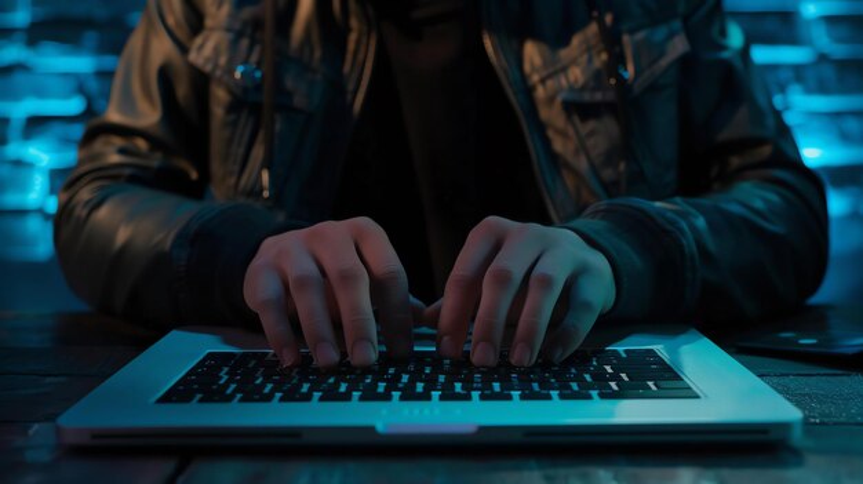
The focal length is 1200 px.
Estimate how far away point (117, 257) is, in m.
0.808
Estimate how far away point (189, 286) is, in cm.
74.1
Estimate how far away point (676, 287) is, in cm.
73.0
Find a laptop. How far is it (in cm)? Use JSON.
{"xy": [428, 399], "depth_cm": 52.8}
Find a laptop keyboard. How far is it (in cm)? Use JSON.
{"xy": [429, 378], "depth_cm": 56.3}
